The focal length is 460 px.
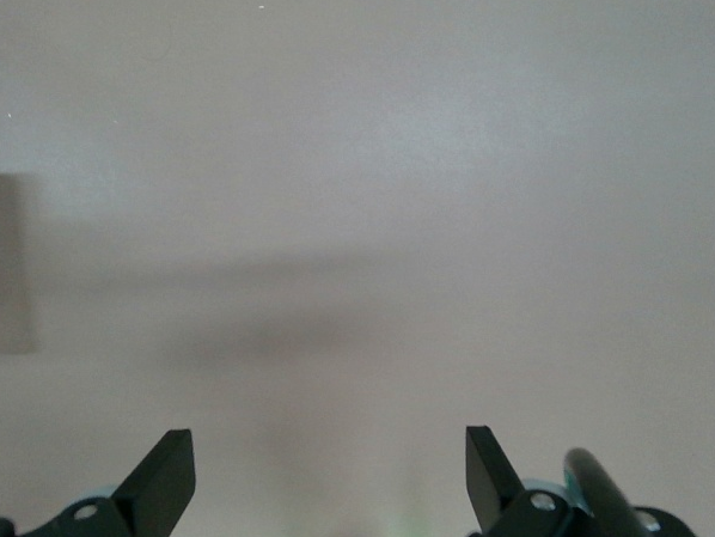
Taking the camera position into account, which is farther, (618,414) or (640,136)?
(618,414)

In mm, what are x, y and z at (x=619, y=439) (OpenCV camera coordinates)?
(379, 247, 660)

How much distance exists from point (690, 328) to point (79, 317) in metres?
0.855

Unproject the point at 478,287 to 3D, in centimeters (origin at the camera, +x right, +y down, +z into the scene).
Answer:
(16.5, 2.6, 62.9)

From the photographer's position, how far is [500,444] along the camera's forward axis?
668 mm

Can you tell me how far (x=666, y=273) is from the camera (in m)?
0.615

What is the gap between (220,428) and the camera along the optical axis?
681mm

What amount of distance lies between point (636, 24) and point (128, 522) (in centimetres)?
70.4

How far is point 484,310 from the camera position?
0.634 meters

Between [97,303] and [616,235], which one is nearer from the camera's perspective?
[616,235]

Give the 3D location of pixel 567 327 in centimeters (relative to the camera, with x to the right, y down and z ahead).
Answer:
(28.9, 8.1, 63.4)

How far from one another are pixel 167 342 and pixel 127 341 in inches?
2.34

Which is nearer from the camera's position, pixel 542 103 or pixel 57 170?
pixel 542 103

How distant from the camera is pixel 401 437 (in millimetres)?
672

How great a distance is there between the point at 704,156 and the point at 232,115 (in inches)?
24.11

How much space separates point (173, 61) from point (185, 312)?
33.4 cm

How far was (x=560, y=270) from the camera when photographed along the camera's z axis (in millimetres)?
620

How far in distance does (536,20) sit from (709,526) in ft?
2.494

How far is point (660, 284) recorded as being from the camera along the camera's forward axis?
0.618 m

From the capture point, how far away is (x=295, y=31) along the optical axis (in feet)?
1.900

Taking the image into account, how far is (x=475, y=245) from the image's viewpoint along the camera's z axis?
0.619 meters
